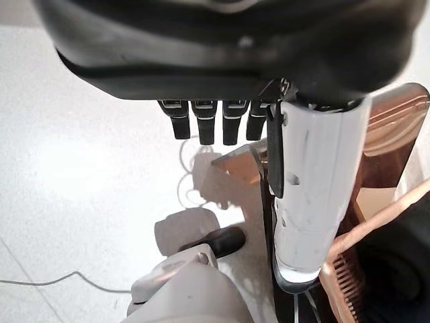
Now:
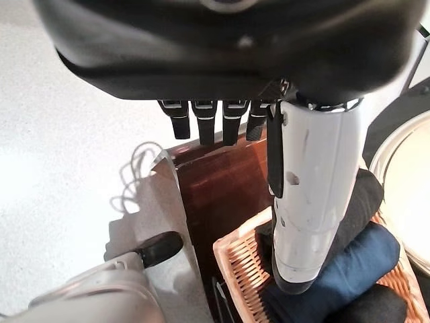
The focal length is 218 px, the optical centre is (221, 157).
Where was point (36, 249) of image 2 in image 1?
[117, 234]
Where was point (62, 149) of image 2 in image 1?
[136, 144]
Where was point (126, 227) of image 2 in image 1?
[191, 218]
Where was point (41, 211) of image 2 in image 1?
[120, 200]
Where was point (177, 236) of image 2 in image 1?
[239, 231]
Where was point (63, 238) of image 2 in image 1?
[139, 225]
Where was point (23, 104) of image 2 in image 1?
[104, 105]
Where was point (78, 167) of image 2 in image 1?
[149, 161]
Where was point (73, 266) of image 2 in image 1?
[147, 251]
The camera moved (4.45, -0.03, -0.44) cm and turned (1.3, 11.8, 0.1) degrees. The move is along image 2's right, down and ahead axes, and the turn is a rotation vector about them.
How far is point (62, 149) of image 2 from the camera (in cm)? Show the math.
Match in image 1: (136, 144)
Lens distortion: small
Without the rotation = (136, 144) rotated by (-1.3, -11.8, -0.1) degrees = (79, 148)
Disparity in x = 79 - 62 = 17 px
Pixels from centre = 79 - 221 = -142 px
Depth = (focal length · move right - pixels from centre · move ahead) / disparity = (218 · 4.45 - (-142) · (-0.44)) / 17 = (970.1 - 62.48) / 17 = 907.62 / 17 = 53.4 cm
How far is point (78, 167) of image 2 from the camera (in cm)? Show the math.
Match in image 1: (149, 161)
Lens distortion: small
Without the rotation = (149, 161) rotated by (-1.3, -11.8, -0.1) degrees = (95, 167)
Disparity in x = 95 - 78 = 17 px
Pixels from centre = 95 - 221 = -126 px
Depth = (focal length · move right - pixels from centre · move ahead) / disparity = (218 · 4.45 - (-126) · (-0.44)) / 17 = (970.1 - 55.44) / 17 = 914.66 / 17 = 53.8 cm
